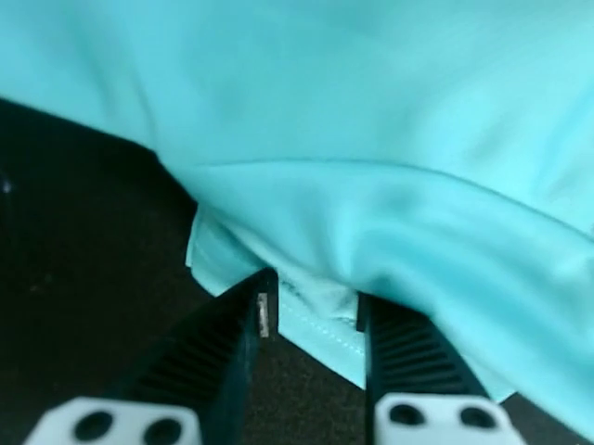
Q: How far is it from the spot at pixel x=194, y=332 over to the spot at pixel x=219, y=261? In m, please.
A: The distance is about 0.032 m.
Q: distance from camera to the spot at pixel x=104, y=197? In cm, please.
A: 12.0 cm from the camera.
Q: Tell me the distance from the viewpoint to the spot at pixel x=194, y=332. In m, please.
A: The depth is 0.098 m.
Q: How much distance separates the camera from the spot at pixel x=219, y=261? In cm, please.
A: 12.7 cm or so.
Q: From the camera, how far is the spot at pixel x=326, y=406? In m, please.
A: It's 0.156 m away.
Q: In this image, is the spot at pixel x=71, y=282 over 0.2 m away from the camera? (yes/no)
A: no
